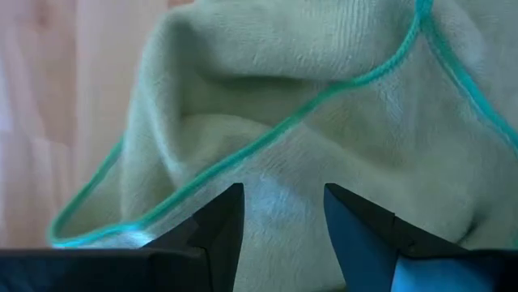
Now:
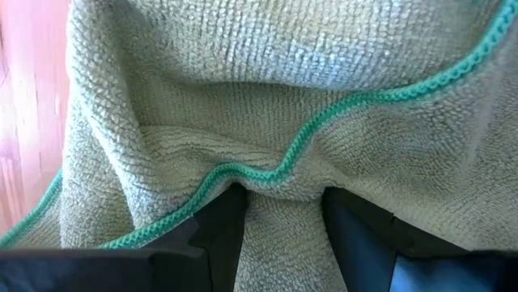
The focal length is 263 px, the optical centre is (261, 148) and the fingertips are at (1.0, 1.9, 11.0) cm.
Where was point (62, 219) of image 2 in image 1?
[124, 179]
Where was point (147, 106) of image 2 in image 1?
[192, 99]
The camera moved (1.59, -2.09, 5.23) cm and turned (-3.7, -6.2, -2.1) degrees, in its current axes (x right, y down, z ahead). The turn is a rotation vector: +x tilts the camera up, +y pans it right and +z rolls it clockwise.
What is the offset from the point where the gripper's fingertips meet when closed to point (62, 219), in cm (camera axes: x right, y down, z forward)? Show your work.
Match in image 1: (124, 179)
Lens distortion: small
Without the rotation = (124, 179) rotated by (3.7, 6.2, 2.1) degrees = (158, 157)
Disparity in x = 158 - 62 = 96 px
Pixels from centre = 158 - 261 = -103 px
Depth = (focal length × move right - pixels from centre × move ahead) / disparity = (263 × 1.59 - (-103) × 5.23) / 96 = (418.17 - (-538.69)) / 96 = 956.86 / 96 = 10.0 cm
Right of the camera = (x - centre x) × depth / focal length = (62 - 261) × 10.0 / 263 = -7.6 cm
Down from the camera = (y - centre y) × depth / focal length = (219 - 148) × 10.0 / 263 = 2.7 cm
From the fingertips = (right, down, depth) - fingertips = (-7.6, 2.7, 10.0) - (1.0, 1.9, 11.0) = (-8.6, 0.8, -1.0) cm
Would closing now pinch that exact spot? no
